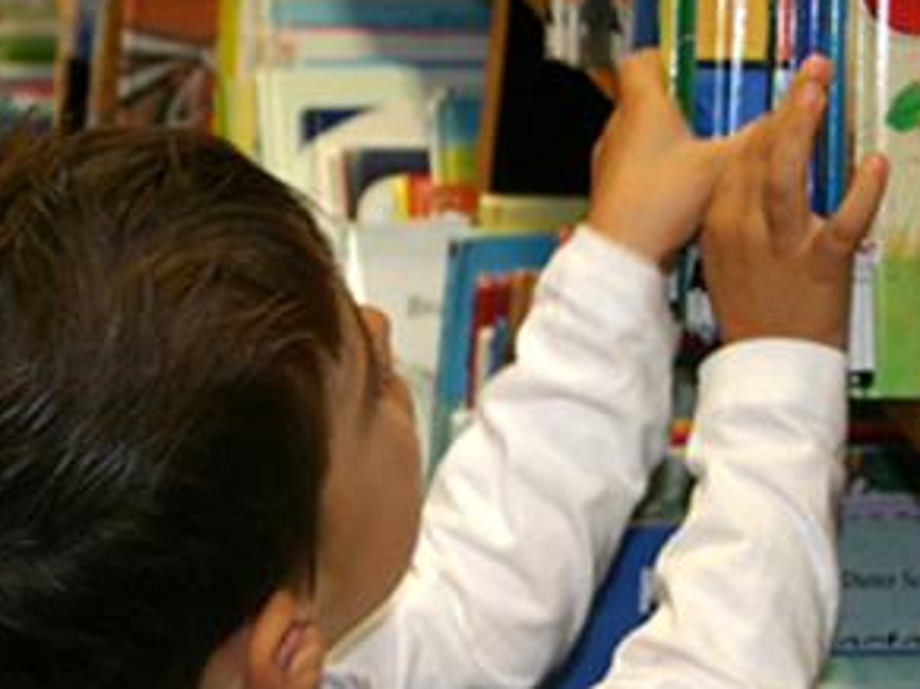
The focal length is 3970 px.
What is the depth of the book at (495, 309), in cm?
181.1
